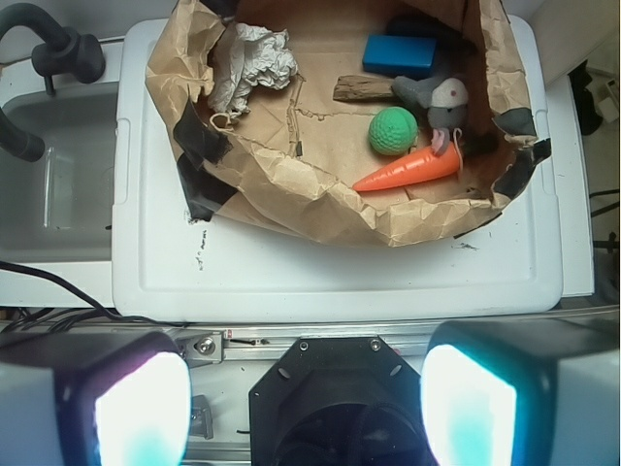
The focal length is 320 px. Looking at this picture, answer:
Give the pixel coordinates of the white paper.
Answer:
(250, 65)

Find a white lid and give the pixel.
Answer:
(330, 273)

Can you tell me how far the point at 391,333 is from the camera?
294 mm

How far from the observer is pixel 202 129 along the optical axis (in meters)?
0.20

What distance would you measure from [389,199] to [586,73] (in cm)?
27.6

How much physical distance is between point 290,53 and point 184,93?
12.8 centimetres

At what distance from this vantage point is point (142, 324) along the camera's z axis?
0.985 feet

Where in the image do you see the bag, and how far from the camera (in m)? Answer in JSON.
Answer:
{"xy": [292, 189], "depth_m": 0.193}

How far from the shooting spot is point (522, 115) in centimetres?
19.6

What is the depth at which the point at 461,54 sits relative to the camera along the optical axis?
0.27 m

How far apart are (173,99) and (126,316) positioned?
0.682 feet

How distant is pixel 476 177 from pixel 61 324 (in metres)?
0.42

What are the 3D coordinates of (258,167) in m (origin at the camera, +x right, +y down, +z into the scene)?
(-0.022, -0.043, 0.195)

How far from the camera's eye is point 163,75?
20.6cm

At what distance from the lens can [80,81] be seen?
323 mm

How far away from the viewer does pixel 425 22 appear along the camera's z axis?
0.904 ft

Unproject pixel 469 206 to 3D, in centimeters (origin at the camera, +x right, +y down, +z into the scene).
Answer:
(11.0, -2.0, 19.8)
